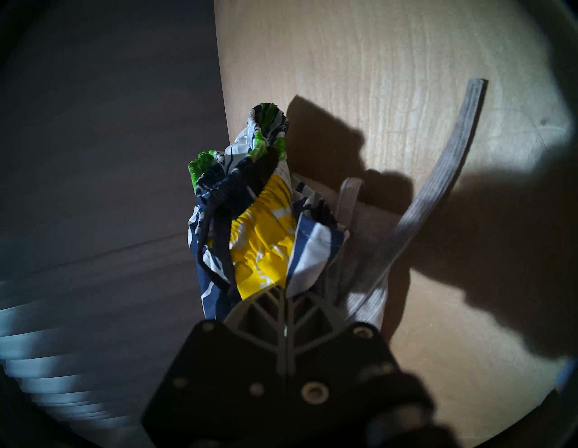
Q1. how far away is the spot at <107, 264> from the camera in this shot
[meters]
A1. 0.877 m.

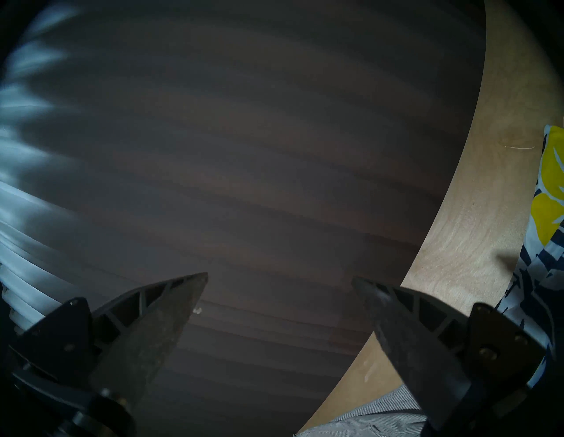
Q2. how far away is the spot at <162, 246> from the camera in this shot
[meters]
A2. 0.812 m.

